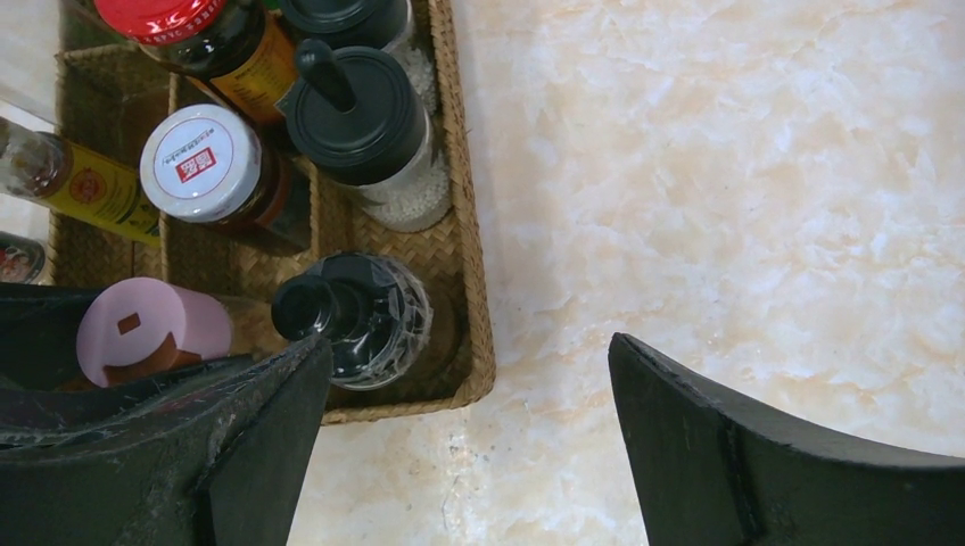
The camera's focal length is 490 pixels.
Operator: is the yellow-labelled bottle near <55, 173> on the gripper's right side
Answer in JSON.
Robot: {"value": false}
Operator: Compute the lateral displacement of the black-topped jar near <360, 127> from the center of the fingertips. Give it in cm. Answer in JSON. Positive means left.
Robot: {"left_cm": 5.1}
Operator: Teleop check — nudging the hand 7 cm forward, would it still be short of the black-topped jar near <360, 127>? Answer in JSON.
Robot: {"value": true}
